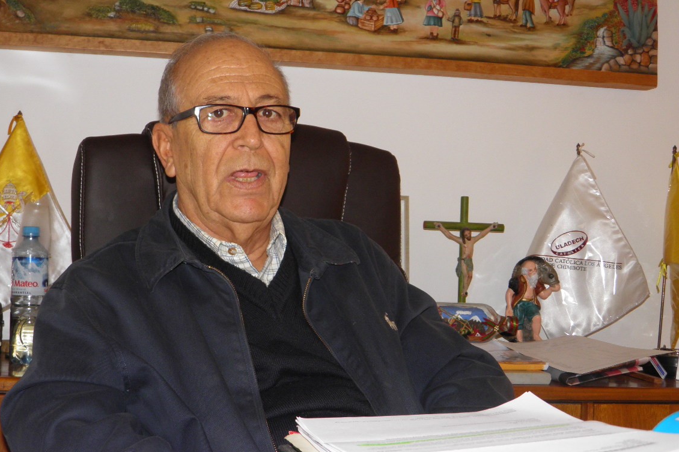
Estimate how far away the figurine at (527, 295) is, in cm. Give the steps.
Opposite edges: (547, 261), (516, 340)
Physical size ≈ 16.4 cm
Size in the image = √((547 - 516)² + (340 - 261)²) = 85 px
Focal length ≈ 980 px
Distance = focal length × physical size / size in the image = 980 × 16.4 / 85 = 189.1 cm
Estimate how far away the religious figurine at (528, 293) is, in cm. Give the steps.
Opposite edges: (545, 260), (516, 339)
Physical size ≈ 16.3 cm
Size in the image = √((545 - 516)² + (339 - 260)²) = 84 px
Distance = focal length × physical size / size in the image = 980 × 16.3 / 84 = 190.2 cm
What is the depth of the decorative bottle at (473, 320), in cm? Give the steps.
Opposite edges: (442, 318), (518, 322)
Physical size ≈ 14.5 cm
Size in the image = √((518 - 442)² + (322 - 318)²) = 76 px
Distance = focal length × physical size / size in the image = 980 × 14.5 / 76 = 187.0 cm
